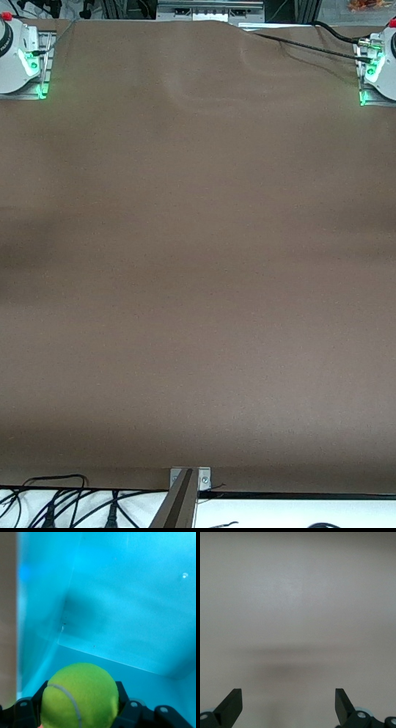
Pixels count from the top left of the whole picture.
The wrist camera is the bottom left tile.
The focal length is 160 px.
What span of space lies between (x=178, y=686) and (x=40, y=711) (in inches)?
9.06

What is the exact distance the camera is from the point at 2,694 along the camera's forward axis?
1.179ft

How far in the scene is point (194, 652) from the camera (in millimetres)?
223

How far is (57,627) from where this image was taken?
0.208 meters

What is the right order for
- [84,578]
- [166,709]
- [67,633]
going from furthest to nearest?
[67,633] → [84,578] → [166,709]

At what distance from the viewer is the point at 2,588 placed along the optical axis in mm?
181

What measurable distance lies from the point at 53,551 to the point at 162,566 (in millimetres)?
106

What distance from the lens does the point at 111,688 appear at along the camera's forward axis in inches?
4.91

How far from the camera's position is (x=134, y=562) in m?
0.158

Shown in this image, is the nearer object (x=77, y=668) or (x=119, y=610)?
(x=77, y=668)

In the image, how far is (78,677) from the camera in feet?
0.403

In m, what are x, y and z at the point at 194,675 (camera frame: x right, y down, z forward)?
(0.148, 0.070, 0.245)

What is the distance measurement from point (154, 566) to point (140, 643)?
10.6 cm

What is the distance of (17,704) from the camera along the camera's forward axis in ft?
0.357

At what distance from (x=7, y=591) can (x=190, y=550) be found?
198mm

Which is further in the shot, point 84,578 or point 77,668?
point 84,578

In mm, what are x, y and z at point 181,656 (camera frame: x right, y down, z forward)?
(122, 39, 231)
